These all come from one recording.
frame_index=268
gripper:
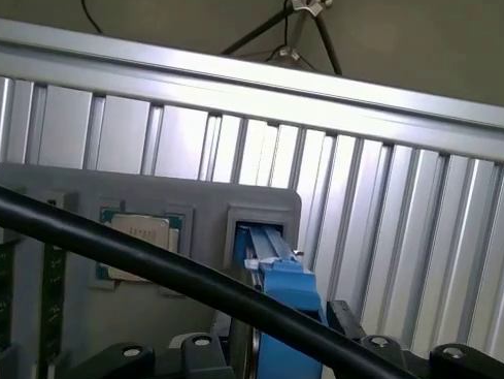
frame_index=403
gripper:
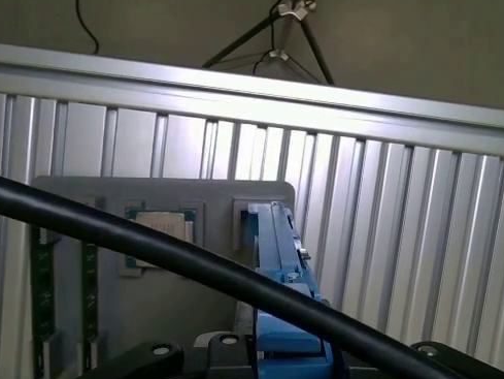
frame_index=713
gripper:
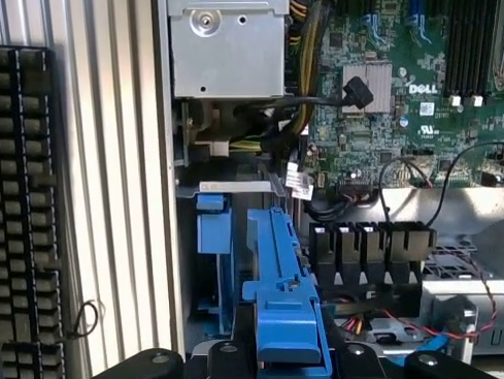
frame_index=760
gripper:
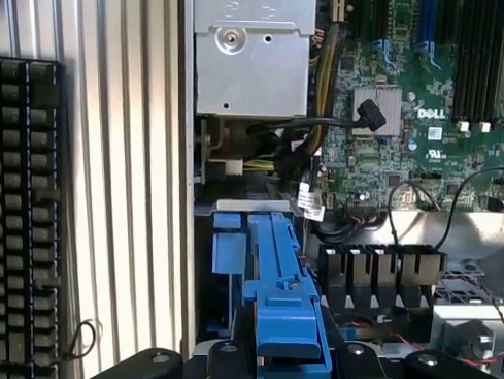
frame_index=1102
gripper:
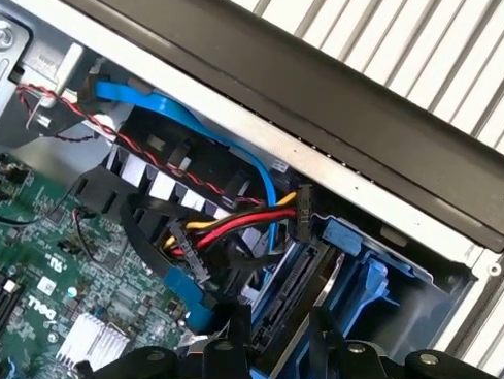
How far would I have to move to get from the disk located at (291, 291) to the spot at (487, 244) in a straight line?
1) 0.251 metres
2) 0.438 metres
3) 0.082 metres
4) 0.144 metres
3
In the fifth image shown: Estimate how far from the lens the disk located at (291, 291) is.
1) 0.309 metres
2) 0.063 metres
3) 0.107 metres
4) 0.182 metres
4
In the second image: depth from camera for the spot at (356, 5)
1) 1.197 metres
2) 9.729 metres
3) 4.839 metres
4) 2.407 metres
1
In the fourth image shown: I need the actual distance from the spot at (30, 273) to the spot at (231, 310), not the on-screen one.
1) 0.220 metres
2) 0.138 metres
1
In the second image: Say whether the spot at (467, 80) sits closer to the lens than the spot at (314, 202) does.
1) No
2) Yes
1
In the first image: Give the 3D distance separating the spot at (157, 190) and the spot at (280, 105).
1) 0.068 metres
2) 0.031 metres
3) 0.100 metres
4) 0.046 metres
3
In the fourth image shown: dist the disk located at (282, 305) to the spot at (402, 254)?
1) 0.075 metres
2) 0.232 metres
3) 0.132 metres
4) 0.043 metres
2
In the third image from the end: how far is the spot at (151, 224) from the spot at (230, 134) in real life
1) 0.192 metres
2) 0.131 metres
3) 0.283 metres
2
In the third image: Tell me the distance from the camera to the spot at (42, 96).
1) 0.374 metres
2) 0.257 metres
1
